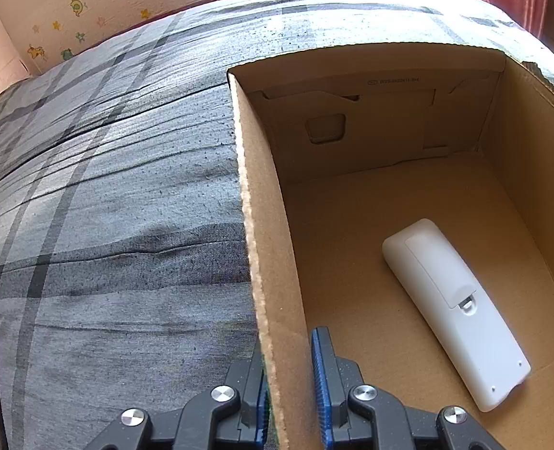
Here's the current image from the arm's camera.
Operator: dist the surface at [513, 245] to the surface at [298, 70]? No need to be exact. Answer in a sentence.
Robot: The actual distance between the surface at [513, 245] and the surface at [298, 70] is close to 20 centimeters.
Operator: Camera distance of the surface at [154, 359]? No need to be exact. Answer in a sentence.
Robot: From where the picture was taken, the surface at [154, 359] is about 18 centimeters away.
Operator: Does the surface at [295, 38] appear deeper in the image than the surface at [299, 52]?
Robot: yes
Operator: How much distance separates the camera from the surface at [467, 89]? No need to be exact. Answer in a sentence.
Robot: The surface at [467, 89] lies at roughly 18 centimeters from the camera.
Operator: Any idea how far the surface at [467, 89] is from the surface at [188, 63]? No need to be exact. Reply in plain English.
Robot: Straight-line distance, the surface at [467, 89] to the surface at [188, 63]: 45 centimeters.
